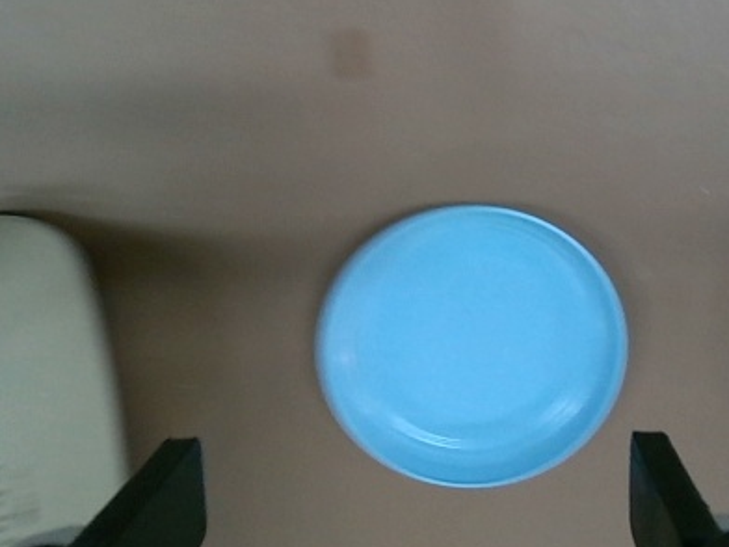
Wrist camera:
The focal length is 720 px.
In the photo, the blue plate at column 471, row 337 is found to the right of the gripper.
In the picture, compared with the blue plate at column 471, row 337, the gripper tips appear lower.
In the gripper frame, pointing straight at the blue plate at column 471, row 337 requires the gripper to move down.
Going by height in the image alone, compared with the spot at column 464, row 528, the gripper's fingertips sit higher.
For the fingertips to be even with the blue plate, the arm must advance 31.5 cm.
